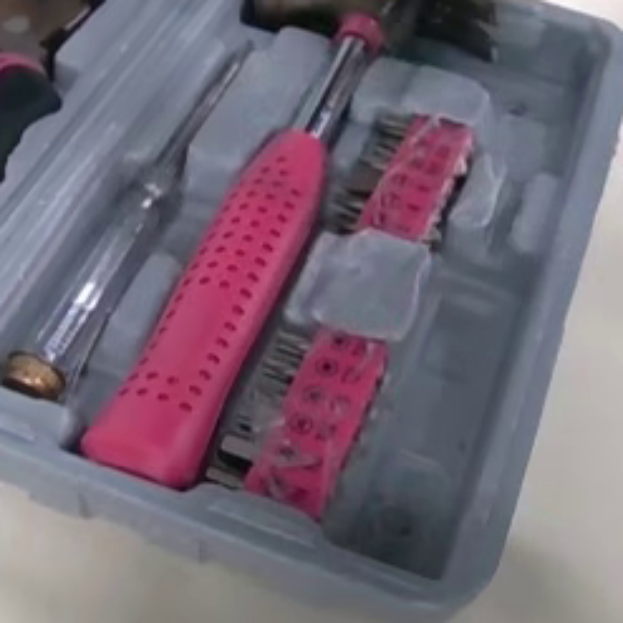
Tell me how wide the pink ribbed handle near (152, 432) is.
It measures about 22 mm.
